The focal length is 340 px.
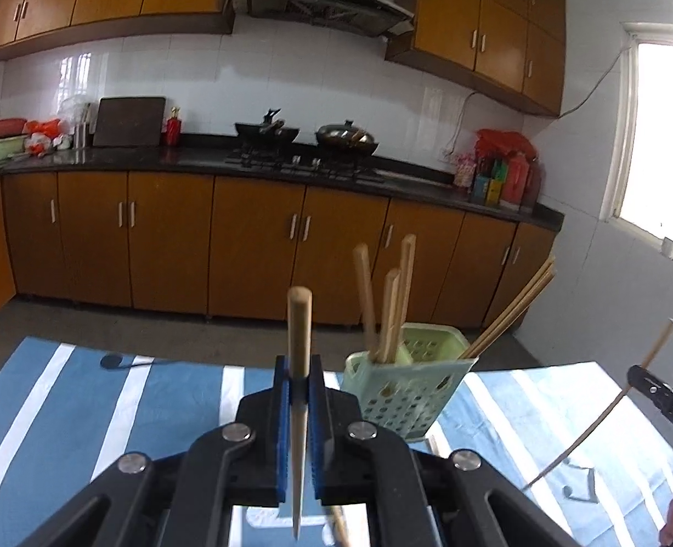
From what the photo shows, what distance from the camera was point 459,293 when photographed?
5.928 feet

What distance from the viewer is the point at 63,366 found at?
34.5 cm

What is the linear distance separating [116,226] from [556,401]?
1.652 metres

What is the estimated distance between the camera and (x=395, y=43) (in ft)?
5.151

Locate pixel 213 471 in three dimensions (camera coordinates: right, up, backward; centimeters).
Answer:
(-2.4, -4.1, -5.7)

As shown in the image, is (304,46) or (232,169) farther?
(304,46)

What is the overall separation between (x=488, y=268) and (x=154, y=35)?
7.679ft

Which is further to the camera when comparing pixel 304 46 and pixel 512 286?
pixel 512 286

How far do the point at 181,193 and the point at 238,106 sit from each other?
0.737 meters

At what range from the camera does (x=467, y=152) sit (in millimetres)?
2072

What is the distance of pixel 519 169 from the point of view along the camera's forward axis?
1760 millimetres

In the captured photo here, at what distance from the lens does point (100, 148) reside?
1.438m

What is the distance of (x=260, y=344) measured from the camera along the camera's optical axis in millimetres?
1536

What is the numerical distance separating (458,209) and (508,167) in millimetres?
633

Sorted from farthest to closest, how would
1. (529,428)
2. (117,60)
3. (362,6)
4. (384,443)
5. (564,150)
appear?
1. (564,150)
2. (117,60)
3. (362,6)
4. (529,428)
5. (384,443)

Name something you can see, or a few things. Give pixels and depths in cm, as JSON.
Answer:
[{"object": "upright pale wooden chopstick", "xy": [300, 332], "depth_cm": 10.1}, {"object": "blue striped tablecloth", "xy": [91, 420], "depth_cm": 29.3}]

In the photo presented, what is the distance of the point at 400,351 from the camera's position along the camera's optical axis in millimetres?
377

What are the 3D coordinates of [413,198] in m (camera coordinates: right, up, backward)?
(0.362, 0.344, -1.510)
